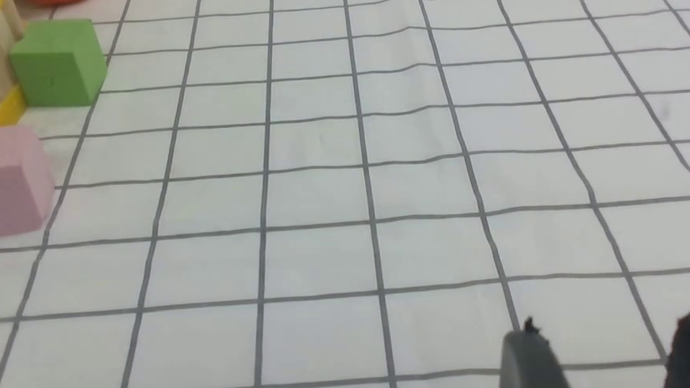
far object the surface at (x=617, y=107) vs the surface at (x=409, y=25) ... The surface at (x=409, y=25)
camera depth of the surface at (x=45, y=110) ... 38.8cm
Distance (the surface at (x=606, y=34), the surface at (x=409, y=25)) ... 11.2cm
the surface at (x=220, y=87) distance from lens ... 39.6cm
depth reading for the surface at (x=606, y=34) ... 41.4cm
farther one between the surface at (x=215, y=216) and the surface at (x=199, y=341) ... The surface at (x=215, y=216)
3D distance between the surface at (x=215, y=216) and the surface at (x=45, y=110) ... 13.8cm
